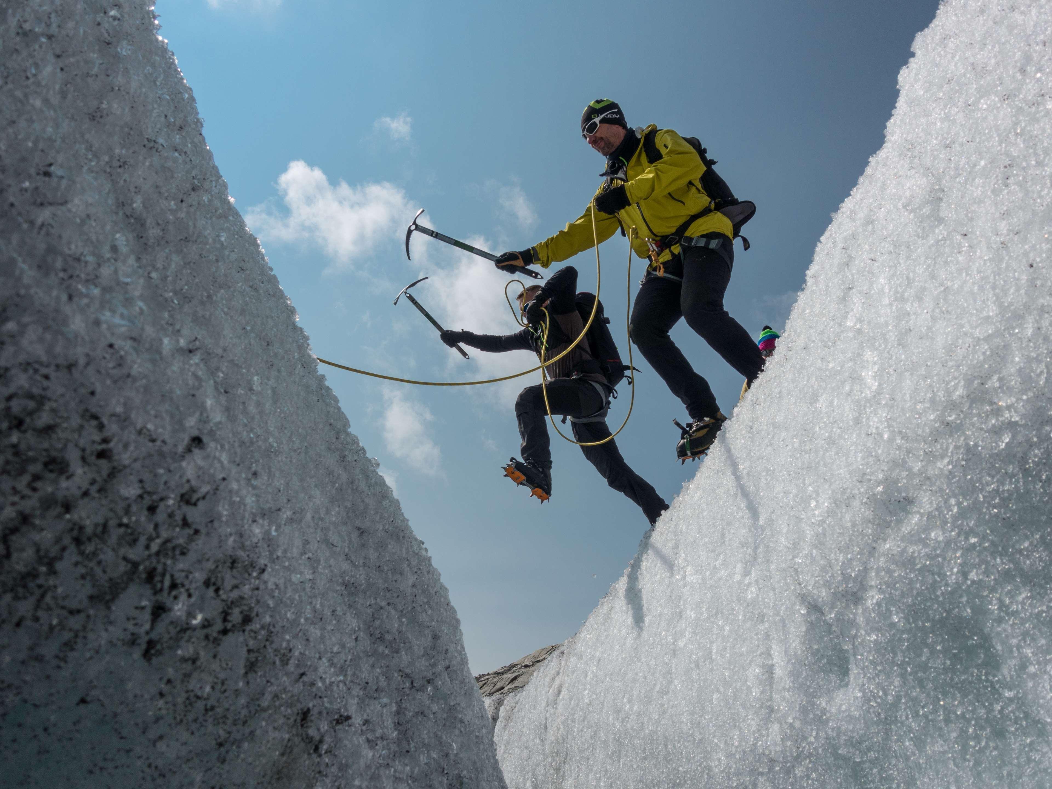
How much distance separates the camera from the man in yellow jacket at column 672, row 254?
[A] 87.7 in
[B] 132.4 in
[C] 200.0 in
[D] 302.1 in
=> B
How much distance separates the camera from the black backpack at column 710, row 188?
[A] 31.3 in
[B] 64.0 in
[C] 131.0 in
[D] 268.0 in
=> C
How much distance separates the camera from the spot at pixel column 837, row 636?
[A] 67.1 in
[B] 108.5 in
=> A
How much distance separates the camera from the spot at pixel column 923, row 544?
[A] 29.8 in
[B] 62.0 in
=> B
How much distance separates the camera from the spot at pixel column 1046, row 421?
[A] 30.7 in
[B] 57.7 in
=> B
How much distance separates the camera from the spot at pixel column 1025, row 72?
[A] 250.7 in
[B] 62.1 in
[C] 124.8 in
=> B
